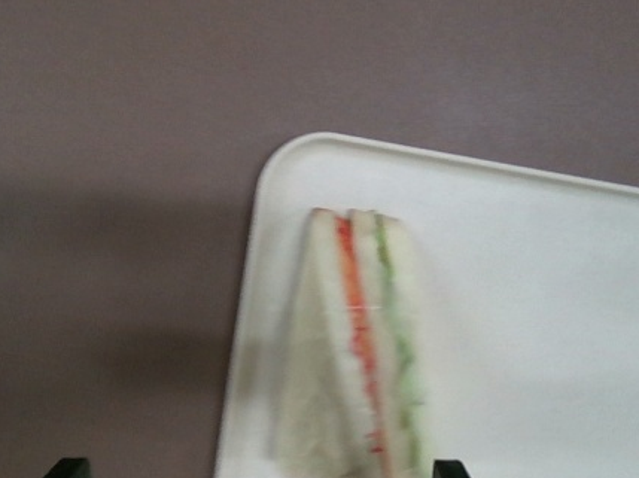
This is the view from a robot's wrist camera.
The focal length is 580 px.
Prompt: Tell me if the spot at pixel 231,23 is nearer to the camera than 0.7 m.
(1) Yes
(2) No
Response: 1

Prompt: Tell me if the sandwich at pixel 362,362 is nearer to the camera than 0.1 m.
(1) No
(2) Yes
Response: 1

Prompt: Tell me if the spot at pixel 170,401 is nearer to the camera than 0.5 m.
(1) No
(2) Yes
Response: 2

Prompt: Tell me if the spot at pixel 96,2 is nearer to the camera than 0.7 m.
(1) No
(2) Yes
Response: 2

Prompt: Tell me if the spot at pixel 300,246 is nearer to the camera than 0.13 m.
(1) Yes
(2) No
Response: 2

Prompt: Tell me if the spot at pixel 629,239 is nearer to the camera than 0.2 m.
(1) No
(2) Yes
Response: 1

